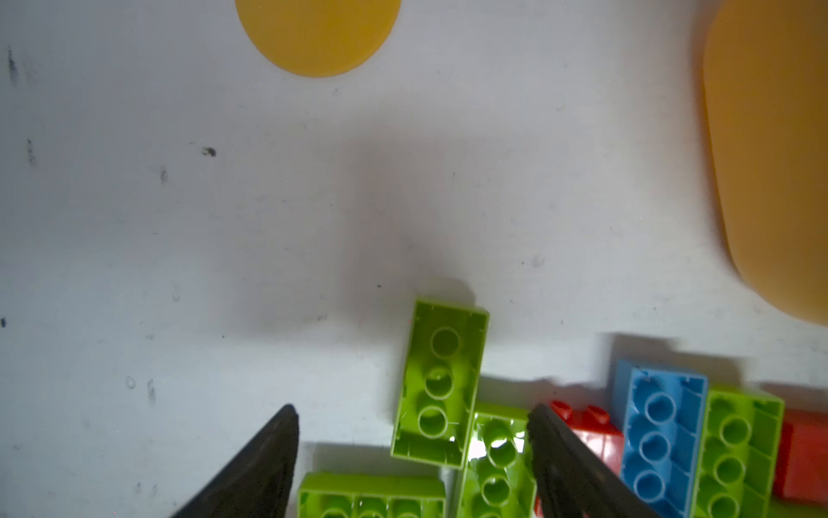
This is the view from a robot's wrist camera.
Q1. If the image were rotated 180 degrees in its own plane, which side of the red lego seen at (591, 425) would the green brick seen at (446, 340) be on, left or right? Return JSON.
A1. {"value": "right"}

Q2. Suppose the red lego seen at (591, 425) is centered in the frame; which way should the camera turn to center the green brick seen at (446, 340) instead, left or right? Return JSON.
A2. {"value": "left"}

